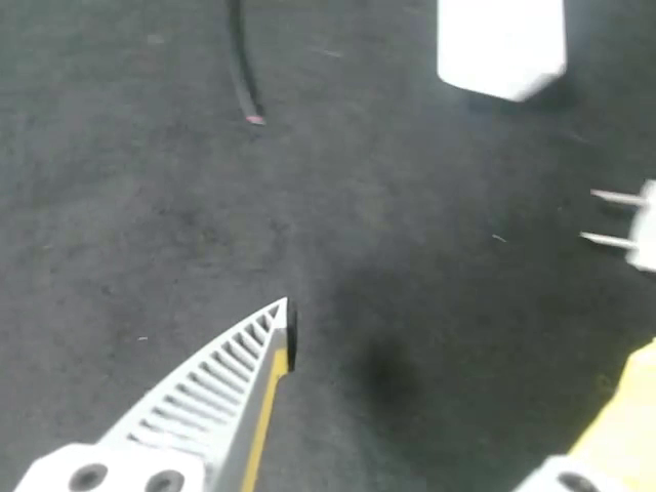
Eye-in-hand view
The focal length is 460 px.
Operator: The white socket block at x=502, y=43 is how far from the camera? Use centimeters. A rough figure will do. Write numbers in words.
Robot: fourteen centimetres
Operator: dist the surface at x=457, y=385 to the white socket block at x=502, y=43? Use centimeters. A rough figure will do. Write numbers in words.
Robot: ten centimetres
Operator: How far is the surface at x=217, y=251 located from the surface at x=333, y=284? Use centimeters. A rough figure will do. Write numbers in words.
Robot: four centimetres
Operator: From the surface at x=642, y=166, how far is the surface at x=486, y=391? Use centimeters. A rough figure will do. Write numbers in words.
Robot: nine centimetres
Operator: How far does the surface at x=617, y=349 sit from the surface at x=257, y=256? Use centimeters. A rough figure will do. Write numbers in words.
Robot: eleven centimetres
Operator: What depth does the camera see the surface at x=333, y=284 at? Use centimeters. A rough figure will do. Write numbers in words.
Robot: fifteen centimetres
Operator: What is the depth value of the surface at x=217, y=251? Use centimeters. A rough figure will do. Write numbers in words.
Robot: sixteen centimetres
